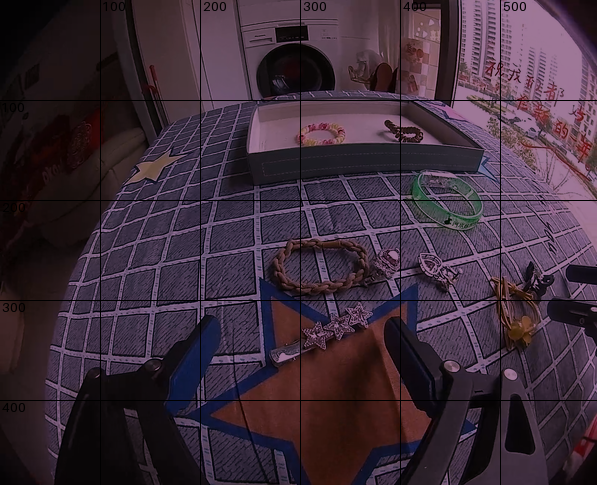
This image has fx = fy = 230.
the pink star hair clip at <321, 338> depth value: 12 cm
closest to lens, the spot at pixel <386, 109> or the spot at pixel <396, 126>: the spot at pixel <396, 126>
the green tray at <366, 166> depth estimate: 21 cm
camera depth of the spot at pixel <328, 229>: 18 cm
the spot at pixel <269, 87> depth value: 113 cm
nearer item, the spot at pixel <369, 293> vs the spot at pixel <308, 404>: the spot at pixel <308, 404>
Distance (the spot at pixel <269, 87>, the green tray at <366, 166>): 134 cm
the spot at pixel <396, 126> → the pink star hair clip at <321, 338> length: 28 cm
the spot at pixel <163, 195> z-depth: 23 cm
